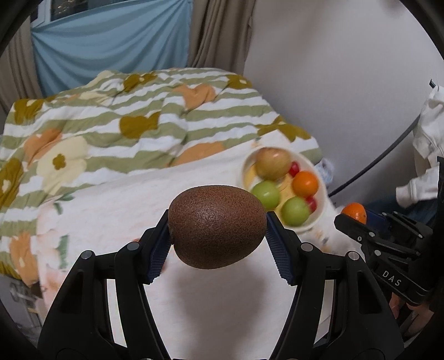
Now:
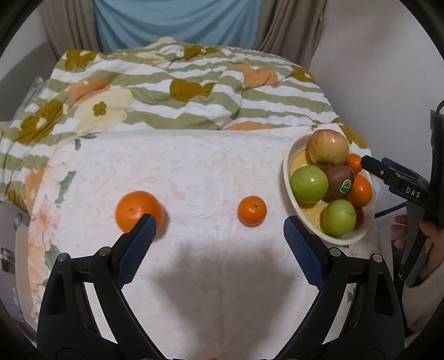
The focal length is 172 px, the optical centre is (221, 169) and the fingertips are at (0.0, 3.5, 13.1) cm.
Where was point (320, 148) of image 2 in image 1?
[266, 165]
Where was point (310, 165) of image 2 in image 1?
[261, 180]
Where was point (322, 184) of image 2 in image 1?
[273, 196]
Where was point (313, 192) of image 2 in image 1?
[268, 204]
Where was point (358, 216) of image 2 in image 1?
[312, 204]
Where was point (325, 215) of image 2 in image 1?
[284, 212]
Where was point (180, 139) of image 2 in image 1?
[151, 183]
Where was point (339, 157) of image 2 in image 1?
[282, 169]
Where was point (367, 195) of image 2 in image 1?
[315, 186]
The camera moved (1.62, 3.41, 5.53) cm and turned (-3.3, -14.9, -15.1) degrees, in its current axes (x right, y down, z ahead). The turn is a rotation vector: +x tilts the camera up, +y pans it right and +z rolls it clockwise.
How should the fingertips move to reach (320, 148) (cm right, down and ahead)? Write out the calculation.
Match in image 1: (266, 165)
Lens distortion: too large to triangulate
Estimated depth ≈ 22.1 cm
Right of the camera ≈ 14.7 cm
Down from the camera ≈ -3.1 cm
Offset = (right, down, depth) − fingertips = (14.7, -3.1, 22.1) − (0.0, 3.5, 13.1) = (14.7, -6.6, 9.0) cm
Would closing now pinch that exact spot? no
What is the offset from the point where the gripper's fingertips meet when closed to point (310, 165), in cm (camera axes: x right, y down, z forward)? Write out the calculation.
Match in image 1: (261, 180)
Lens distortion: large, but it mostly cancels out here
Without the rotation = (261, 180) rotated by (3.3, 14.9, 15.1) degrees = (308, 188)
Disparity in y = 188 − 165 = 23 px
Pixels from centre = 188 − 169 = 19 px
Depth = (focal length × move down − pixels from centre × move ahead) / disparity = (172 × 3.41 − 19 × 5.53) / 23 = (586.52 − 105.07) / 23 = 481.45 / 23 = 20.9 cm
Right of the camera ≈ 12.0 cm
Down from the camera ≈ -0.5 cm
Offset = (right, down, depth) − fingertips = (12.0, -0.5, 20.9) − (0.0, 3.5, 13.1) = (12.0, -4.0, 7.8) cm
Would closing now pinch that exact spot? no
